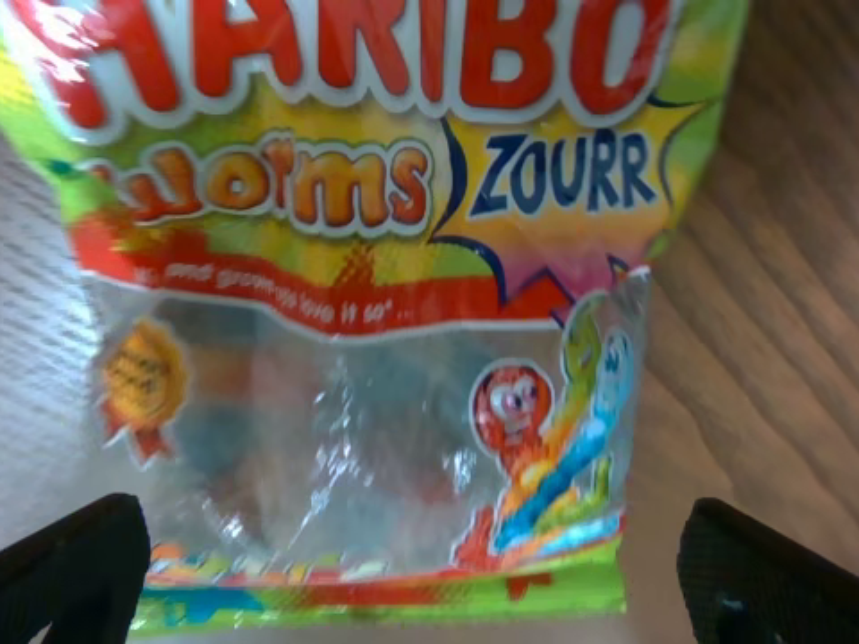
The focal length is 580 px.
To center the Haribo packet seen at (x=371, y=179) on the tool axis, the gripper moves 0.5 centimeters left and 5.2 centimeters up.
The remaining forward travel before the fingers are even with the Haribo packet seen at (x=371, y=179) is 2.4 centimeters.
